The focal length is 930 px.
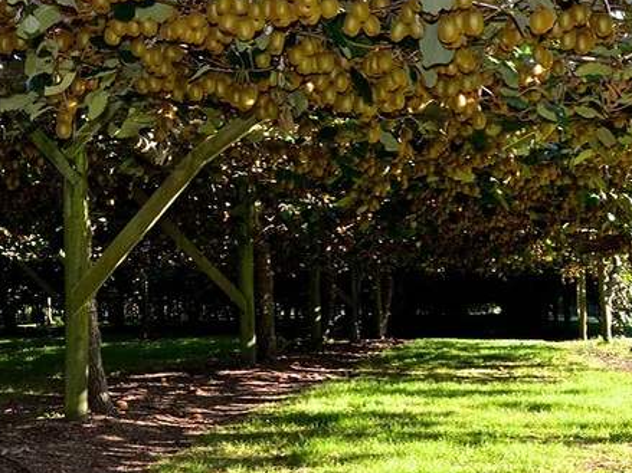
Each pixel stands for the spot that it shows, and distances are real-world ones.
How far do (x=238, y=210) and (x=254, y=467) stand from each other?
8.47 metres

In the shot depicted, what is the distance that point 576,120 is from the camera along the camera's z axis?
6.24 metres

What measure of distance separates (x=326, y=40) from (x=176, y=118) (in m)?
3.04

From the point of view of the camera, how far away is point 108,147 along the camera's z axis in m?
10.4

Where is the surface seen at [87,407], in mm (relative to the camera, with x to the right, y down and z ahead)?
(-2317, 1735, 9675)

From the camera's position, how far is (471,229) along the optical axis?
1706cm

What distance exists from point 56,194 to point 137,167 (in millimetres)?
2317

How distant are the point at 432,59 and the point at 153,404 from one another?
28.6ft

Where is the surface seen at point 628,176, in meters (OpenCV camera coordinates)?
(3.61, -0.70, 10.54)

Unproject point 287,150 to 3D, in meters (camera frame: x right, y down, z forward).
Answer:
(-0.29, -0.88, 9.46)

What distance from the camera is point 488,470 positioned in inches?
272

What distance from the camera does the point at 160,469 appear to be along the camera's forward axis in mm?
7374

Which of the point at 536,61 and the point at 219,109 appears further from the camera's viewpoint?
the point at 219,109

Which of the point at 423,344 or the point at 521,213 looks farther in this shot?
the point at 423,344

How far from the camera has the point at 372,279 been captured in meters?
32.7

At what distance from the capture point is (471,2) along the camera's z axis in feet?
10.2

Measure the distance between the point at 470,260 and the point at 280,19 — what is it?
21010mm

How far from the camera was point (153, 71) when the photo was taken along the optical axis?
13.8ft

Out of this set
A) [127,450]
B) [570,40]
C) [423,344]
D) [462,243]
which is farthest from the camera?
[423,344]

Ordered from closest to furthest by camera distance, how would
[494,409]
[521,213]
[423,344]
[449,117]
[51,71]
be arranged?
[51,71]
[449,117]
[494,409]
[521,213]
[423,344]

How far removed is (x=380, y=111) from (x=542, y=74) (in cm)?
135

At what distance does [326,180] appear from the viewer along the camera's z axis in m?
10.5
